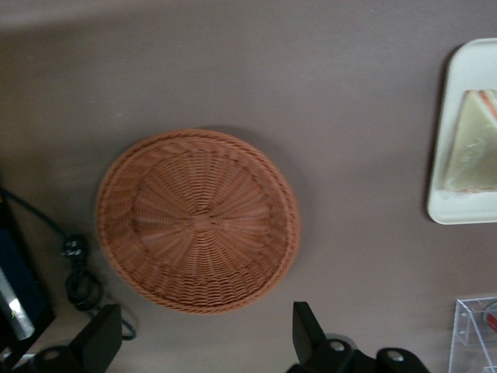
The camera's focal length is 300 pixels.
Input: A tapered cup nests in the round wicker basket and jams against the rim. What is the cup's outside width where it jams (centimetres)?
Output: 27.3
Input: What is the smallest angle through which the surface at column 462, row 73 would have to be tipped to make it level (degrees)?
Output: 3
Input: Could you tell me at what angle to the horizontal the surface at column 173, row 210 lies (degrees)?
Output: 1
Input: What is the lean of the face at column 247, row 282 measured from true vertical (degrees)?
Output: 39
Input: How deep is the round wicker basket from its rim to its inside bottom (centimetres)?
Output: 4.3
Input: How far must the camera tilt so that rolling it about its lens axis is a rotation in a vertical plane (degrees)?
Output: 72
